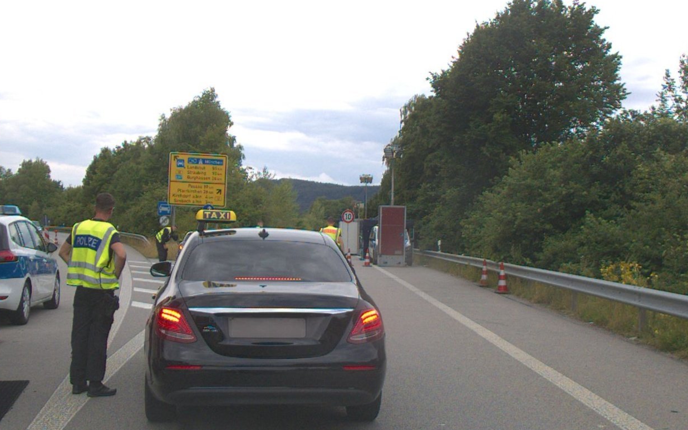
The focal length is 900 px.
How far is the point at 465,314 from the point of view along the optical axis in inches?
658

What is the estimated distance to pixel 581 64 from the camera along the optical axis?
4293cm

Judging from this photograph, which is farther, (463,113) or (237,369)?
(463,113)

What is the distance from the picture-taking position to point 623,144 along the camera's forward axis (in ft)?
78.2

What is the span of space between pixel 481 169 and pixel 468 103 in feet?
10.5

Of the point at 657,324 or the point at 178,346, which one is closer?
the point at 178,346

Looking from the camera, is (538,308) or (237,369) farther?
(538,308)

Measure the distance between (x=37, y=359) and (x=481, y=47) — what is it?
114 ft

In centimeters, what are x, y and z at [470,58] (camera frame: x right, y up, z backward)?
(579, 686, -4181)

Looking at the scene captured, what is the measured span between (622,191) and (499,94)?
17061 millimetres

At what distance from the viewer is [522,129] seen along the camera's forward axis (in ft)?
140

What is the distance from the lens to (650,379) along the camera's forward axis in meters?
9.65

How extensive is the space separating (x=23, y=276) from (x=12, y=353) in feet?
9.64

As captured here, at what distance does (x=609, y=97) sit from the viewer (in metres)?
41.9

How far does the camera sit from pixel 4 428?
6.69 metres

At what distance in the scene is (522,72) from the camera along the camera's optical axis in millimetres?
41253

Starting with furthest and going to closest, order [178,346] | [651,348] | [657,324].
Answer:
[657,324] → [651,348] → [178,346]

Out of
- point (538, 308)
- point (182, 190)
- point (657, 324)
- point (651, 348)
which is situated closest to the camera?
point (651, 348)

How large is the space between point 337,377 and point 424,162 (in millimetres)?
54275

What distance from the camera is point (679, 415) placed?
7746 mm

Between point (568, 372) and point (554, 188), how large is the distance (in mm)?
15113

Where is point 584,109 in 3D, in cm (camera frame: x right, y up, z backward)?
(1071, 445, -4057)

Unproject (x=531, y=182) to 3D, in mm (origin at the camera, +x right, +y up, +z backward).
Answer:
(5030, 819, -24394)
